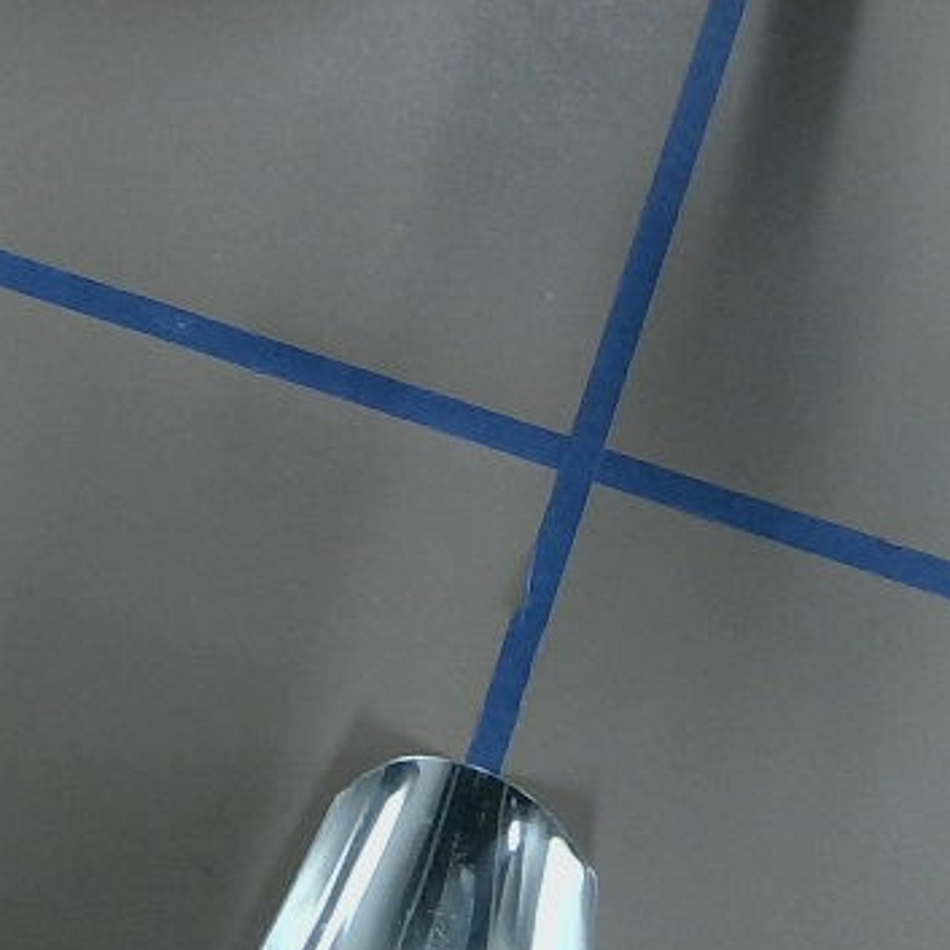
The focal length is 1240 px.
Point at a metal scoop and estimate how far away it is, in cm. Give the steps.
Location: (426, 948)
Opposite edges: (278, 913), (590, 913)
Size in pixels = 590 - 278 = 312 px
Actual size: about 8.1 cm
Depth = focal length * actual size / size in pixels = 1240 * 8.1 / 312 = 32.2 cm
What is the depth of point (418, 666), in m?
0.341
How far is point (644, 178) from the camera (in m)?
0.355
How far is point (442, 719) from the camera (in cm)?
33.9
